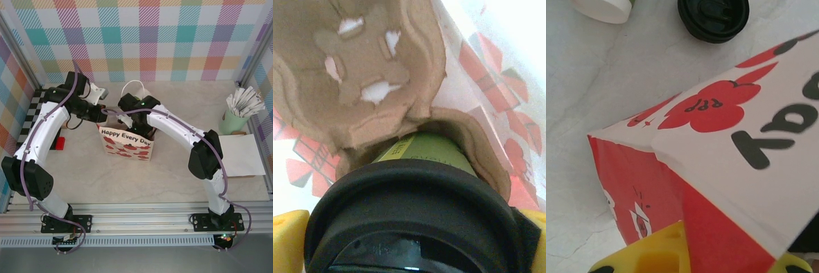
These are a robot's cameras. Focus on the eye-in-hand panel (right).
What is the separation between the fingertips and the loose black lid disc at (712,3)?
Approximately 32.4 centimeters
